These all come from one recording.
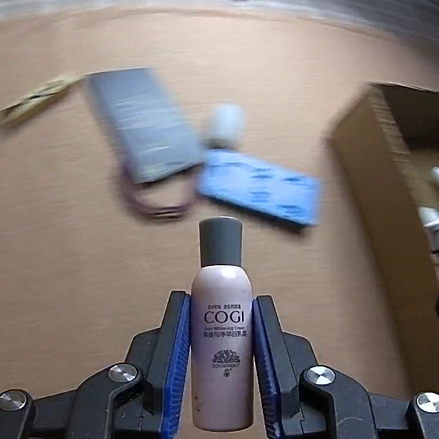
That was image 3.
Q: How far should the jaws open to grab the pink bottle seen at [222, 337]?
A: 0.8 inches
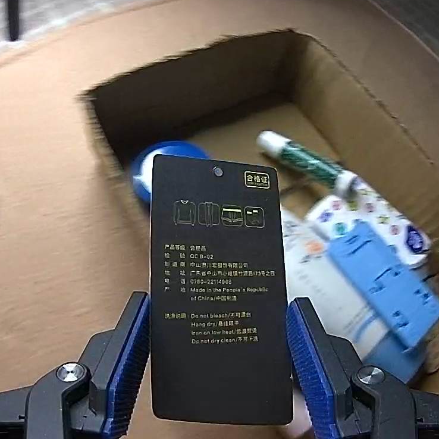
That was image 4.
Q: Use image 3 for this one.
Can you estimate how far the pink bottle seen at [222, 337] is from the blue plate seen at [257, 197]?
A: 5.4 inches
